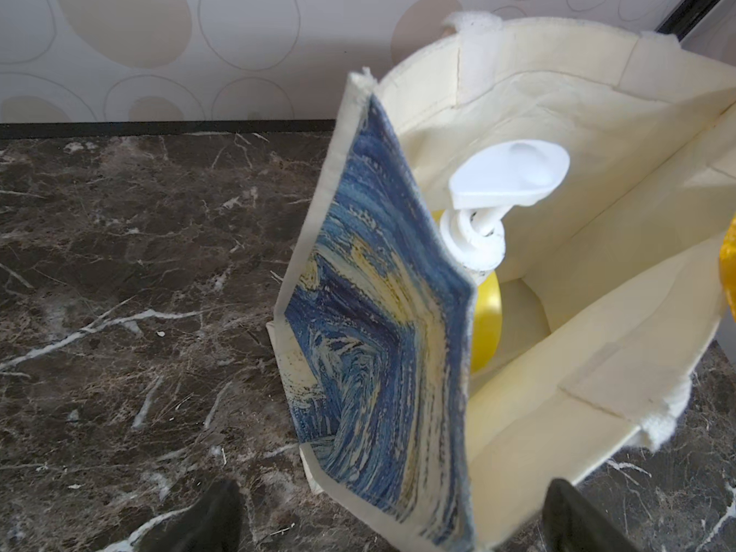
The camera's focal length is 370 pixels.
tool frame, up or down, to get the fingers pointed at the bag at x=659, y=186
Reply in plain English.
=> Move up.
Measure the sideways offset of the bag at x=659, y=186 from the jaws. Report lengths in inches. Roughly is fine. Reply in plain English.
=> I'd say 9 in right.
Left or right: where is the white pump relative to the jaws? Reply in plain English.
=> Right, as far as I can tell.
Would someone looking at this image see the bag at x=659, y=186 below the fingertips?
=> No.
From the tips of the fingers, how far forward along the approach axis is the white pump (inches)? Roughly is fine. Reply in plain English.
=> Looks like 3 in.
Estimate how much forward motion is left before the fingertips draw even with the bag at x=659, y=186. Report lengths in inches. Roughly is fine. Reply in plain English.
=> About 9 in, forward only.
